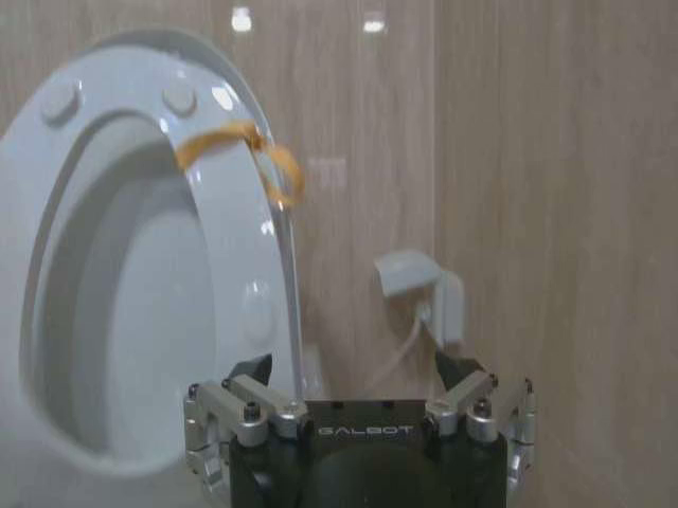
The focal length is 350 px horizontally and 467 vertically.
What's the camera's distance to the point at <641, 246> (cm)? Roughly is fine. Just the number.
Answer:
30
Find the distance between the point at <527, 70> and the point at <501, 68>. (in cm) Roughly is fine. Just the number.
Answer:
6
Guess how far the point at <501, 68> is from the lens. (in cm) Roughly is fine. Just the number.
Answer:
51
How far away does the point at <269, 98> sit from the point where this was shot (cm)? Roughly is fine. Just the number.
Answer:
71
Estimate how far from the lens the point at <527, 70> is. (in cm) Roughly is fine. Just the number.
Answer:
45
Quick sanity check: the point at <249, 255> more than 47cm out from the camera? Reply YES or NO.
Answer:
NO
